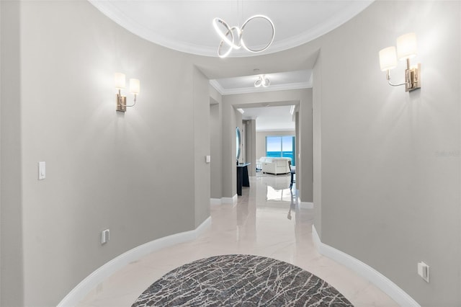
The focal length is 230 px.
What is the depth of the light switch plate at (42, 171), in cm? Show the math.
Opposite edges: (42, 161), (42, 179)
Physical size ≈ 13.0 cm
Apparent size = 179 − 161 = 18 px
Distance = focal length × physical size ÷ apparent size = 230 × 13.0 ÷ 18 = 166.1 cm
